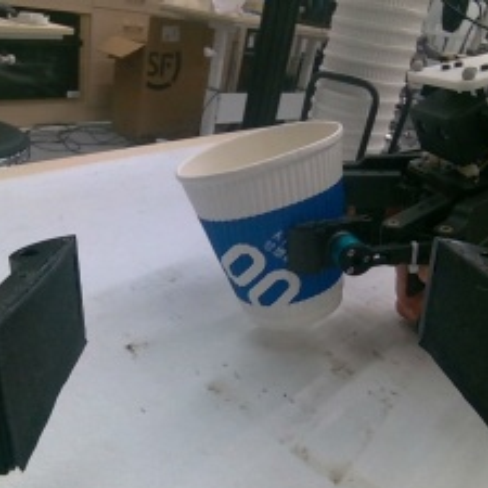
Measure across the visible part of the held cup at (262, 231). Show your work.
Physical size: about 11.1 cm
Endpoints: (259, 128), (266, 323)
Size in pixels = sqrt((266 - 259)^2 + (323 - 128)^2) = 195 px
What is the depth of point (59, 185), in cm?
42.8
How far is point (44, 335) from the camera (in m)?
0.084
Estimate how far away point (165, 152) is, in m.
0.559
